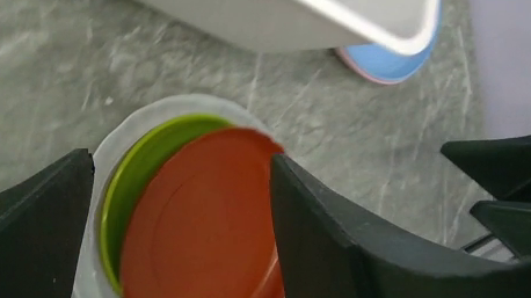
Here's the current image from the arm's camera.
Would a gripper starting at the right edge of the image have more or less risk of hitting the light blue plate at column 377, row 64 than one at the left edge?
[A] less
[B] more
B
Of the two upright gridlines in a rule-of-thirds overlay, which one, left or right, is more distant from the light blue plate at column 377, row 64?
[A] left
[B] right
A
